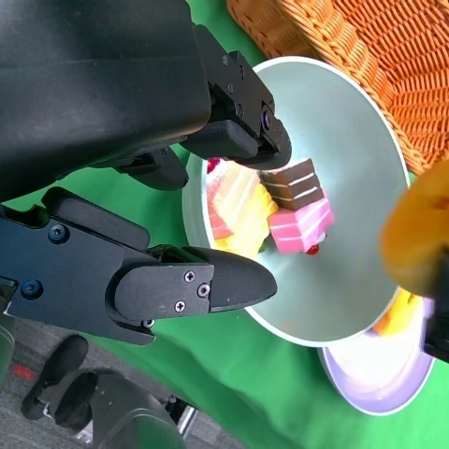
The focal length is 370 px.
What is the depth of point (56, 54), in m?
0.065
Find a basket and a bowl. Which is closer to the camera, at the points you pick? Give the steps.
Basket: at (407, 50), depth ≈ 41.6 cm
Bowl: at (335, 292), depth ≈ 29.6 cm
Compare the depths: 29.6 < 41.6
Answer: bowl
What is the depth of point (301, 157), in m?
0.327
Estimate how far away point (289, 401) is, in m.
0.338
